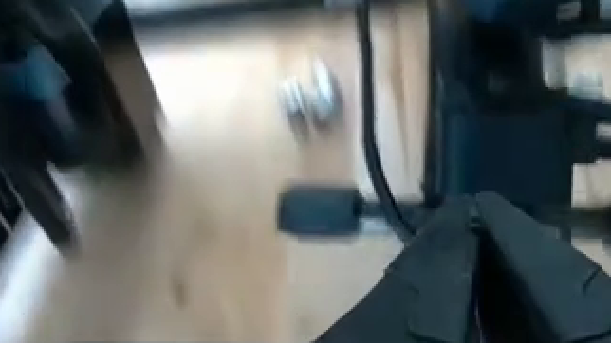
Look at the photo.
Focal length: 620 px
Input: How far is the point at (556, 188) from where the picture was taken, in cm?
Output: approximately 20.2 cm
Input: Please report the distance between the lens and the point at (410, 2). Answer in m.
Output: approximately 0.661 m
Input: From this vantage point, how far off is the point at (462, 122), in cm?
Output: approximately 20.4 cm
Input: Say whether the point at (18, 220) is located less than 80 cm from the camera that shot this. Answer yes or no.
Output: yes
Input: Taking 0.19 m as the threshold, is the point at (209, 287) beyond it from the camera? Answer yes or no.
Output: yes
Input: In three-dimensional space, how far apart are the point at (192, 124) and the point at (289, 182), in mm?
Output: approximately 137 mm
